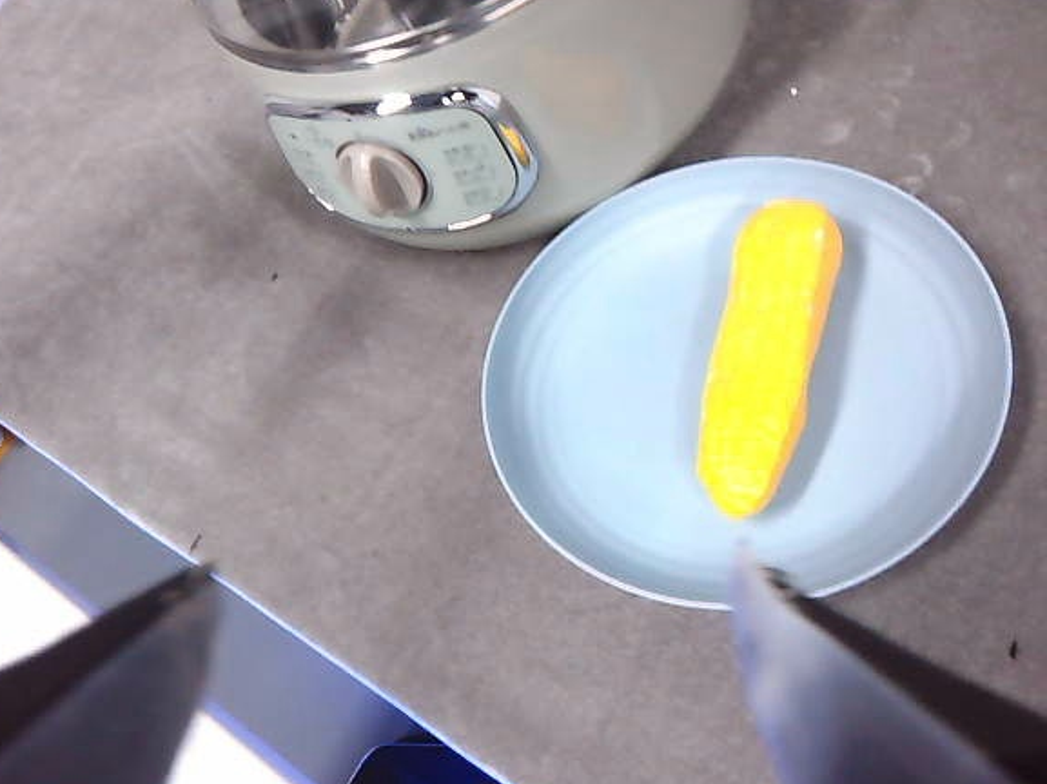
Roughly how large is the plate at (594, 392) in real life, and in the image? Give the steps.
Actual size ≈ 19.9 cm
Edges: (483, 415), (1012, 346)
Size in pixels = √((1012 - 483)² + (415 - 346)²) = 533 px
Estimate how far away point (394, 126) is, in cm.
32.3
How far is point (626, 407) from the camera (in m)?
0.35
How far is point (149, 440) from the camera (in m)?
0.45
